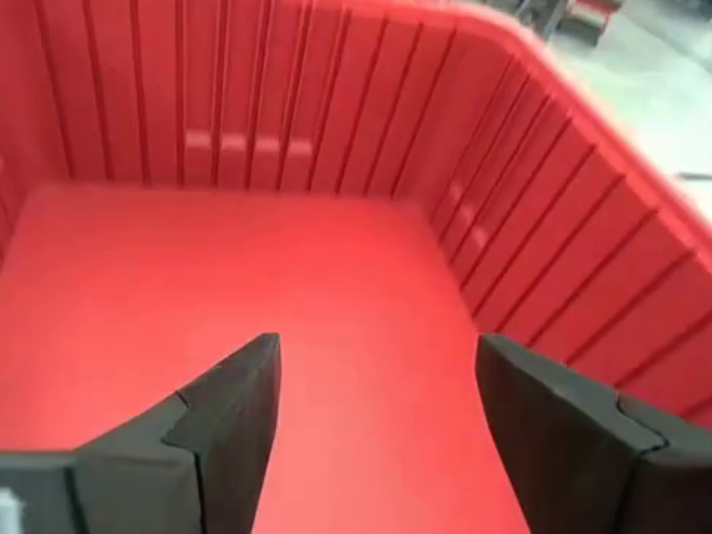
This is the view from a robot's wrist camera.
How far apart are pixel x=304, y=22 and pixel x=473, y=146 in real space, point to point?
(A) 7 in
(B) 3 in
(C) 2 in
A
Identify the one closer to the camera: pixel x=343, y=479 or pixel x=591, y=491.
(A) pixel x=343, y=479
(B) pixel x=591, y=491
B
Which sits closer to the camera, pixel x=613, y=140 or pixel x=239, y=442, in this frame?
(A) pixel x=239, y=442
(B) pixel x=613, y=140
A
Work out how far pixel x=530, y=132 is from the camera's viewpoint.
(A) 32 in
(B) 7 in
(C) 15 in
C
